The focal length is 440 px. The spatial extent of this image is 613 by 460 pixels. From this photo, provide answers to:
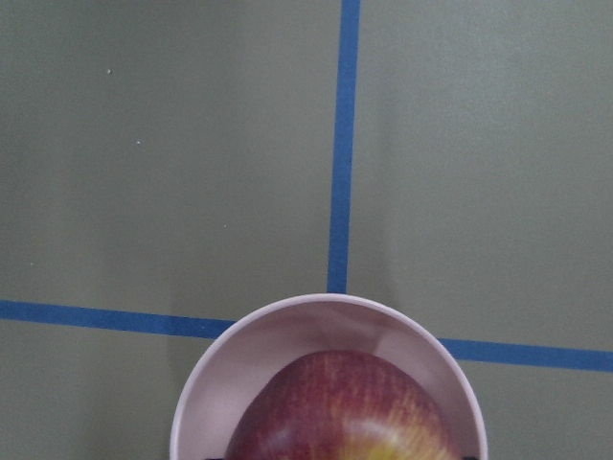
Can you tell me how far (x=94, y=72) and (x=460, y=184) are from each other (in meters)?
0.207

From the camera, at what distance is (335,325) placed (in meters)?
0.203

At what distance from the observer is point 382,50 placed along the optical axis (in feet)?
0.777

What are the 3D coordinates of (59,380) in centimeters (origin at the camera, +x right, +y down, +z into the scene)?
(-12.9, 7.8, 23.3)

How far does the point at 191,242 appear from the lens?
234mm

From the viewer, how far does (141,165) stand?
0.784 ft

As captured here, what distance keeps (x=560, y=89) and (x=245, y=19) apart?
0.171 metres

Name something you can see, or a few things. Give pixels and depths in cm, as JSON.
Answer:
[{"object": "bowl", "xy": [326, 303], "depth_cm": 19.6}, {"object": "apple", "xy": [340, 407], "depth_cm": 17.5}]

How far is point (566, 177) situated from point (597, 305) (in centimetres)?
6.6

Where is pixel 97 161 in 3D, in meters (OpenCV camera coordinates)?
(-0.113, -0.038, 0.240)

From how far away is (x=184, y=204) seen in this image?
0.774 ft

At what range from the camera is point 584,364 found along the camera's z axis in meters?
0.220

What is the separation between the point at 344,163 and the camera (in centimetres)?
23.3

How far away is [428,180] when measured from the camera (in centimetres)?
23.1

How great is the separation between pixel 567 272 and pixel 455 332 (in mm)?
64
